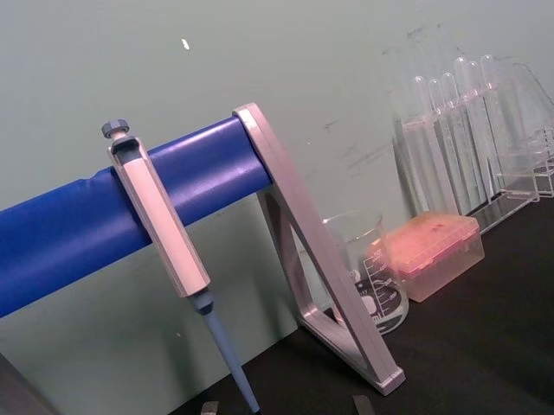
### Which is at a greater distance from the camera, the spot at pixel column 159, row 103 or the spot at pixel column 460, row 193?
spot at pixel column 460, row 193

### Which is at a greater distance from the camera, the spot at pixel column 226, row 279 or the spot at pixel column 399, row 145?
spot at pixel column 399, row 145

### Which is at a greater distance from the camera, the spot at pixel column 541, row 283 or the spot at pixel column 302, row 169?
spot at pixel column 302, row 169

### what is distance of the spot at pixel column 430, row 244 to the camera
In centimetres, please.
41.2

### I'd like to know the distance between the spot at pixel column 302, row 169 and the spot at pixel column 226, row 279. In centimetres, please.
17.9

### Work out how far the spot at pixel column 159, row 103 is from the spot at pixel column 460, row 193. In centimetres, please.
45.8

